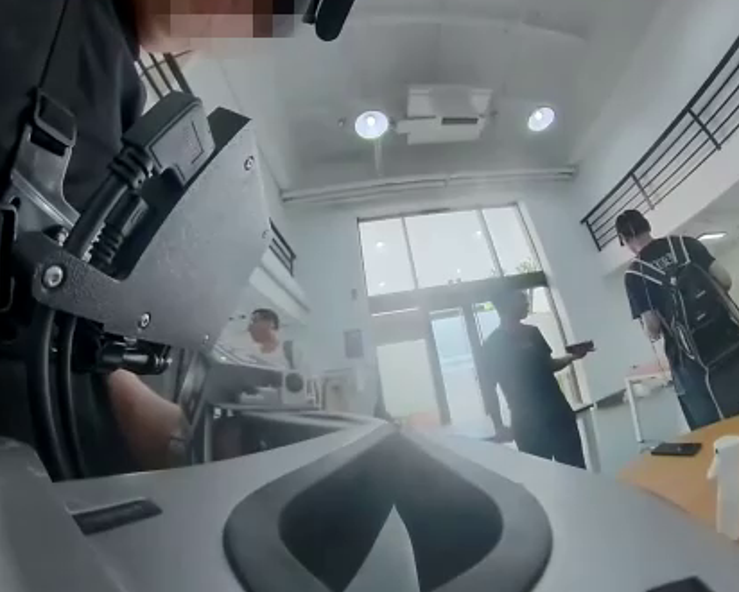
**Question:** Estimate depth: the point at column 479, row 162. I need it in m.
**Answer:** 6.59

**Question:** Estimate depth: the point at column 384, row 45. I need it in m.
**Answer:** 4.05

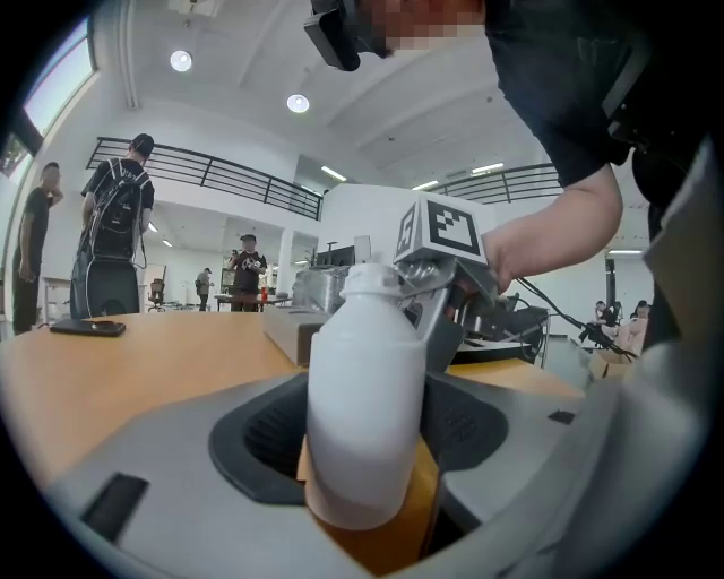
**Question:** Estimate depth: the point at column 379, row 415. I need it in m.
**Answer:** 0.09

**Question:** Estimate depth: the point at column 224, row 183. I need it in m.
**Answer:** 3.63

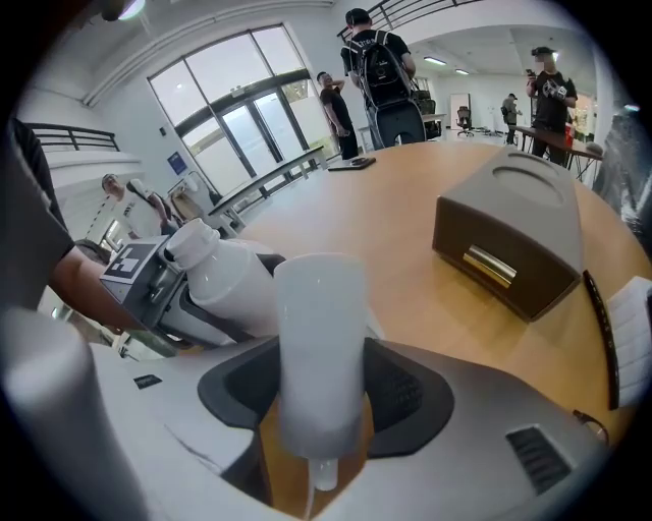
**Question:** Estimate depth: the point at column 200, row 206. I need it in m.
**Answer:** 3.44

**Question:** Estimate depth: the point at column 419, row 292. I need it in m.
**Answer:** 0.17

